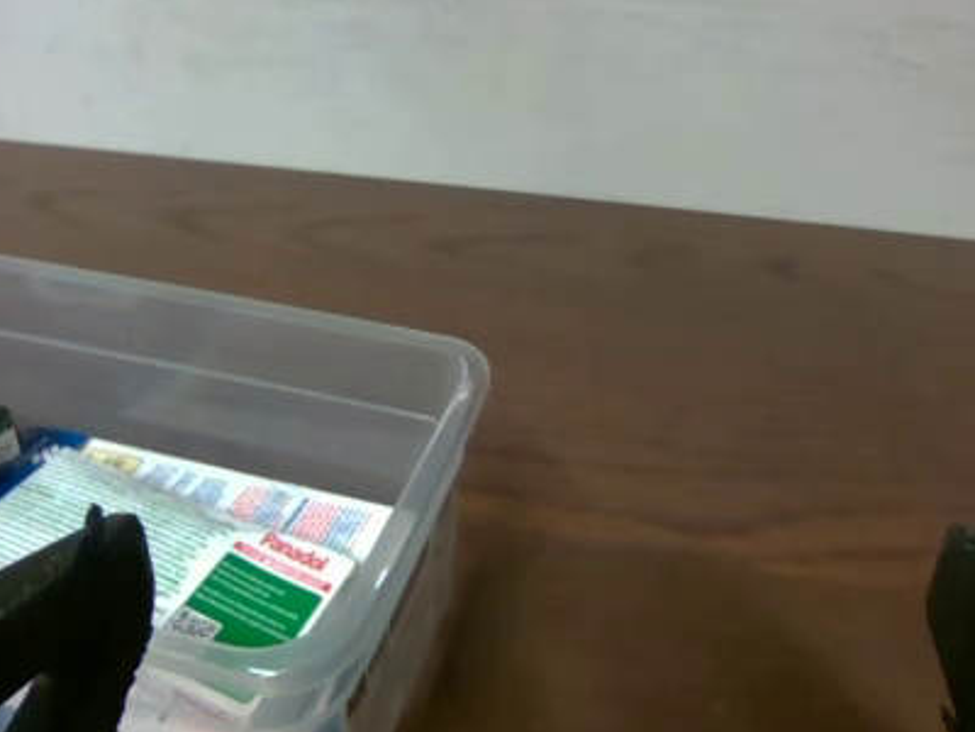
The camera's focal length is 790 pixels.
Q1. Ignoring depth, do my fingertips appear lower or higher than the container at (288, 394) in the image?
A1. lower

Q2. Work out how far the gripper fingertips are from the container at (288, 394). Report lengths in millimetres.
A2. 214mm

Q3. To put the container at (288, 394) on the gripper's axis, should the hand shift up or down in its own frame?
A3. down

